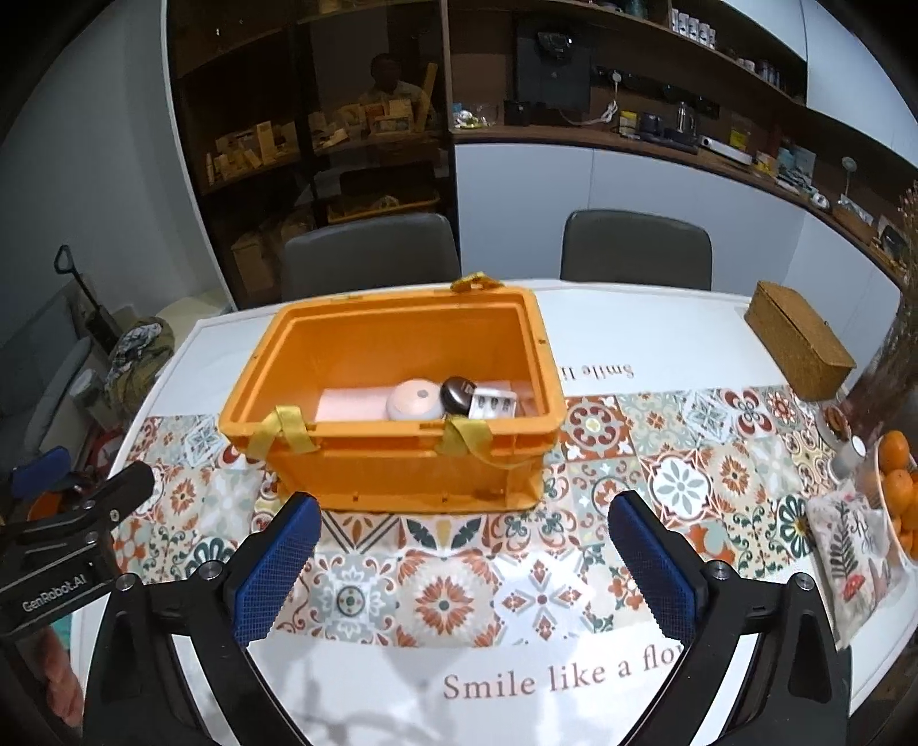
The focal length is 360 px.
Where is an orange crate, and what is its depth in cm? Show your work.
Position in the image: (371, 340)
Opposite edges: (388, 292), (395, 511)
Span in the image = sqrt((395 - 388)**2 + (511 - 292)**2) = 219 px
True span ~ 23.4 cm
Depth = focal length * true span / span in the image = 360 * 23.4 / 219 = 38.5 cm
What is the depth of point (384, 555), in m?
0.324
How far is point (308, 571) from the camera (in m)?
0.308
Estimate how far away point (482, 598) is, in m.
0.292
